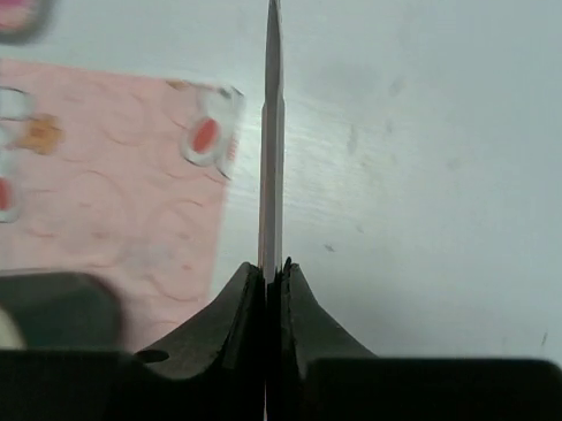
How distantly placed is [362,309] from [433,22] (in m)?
0.19

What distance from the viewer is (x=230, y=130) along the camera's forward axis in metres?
0.29

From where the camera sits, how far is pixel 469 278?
0.28 metres

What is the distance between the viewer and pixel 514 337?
0.27m

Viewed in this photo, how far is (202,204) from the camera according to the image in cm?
29.1

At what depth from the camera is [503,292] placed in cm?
27.4

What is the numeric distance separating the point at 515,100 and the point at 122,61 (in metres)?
0.25

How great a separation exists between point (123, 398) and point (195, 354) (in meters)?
0.04

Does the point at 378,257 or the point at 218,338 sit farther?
the point at 378,257

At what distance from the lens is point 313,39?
29.0 cm

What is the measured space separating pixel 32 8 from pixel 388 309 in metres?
0.31

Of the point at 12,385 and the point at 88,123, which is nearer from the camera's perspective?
the point at 12,385

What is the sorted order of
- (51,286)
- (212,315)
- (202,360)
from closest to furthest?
(202,360) < (212,315) < (51,286)

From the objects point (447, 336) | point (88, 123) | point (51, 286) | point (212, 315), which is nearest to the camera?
point (212, 315)

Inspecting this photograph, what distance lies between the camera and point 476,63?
11.07 inches

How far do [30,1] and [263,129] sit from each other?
0.588 ft

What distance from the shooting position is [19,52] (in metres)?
0.31

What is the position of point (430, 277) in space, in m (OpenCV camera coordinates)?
(0.093, 0.042, 0.278)

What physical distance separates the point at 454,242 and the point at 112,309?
0.22 metres

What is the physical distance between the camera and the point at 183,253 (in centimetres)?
29.1

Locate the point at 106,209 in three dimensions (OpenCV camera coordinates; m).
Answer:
(-0.113, 0.000, 0.295)

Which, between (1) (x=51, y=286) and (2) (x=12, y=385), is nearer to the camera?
(2) (x=12, y=385)

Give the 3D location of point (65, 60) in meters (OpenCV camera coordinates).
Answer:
(-0.143, -0.100, 0.303)
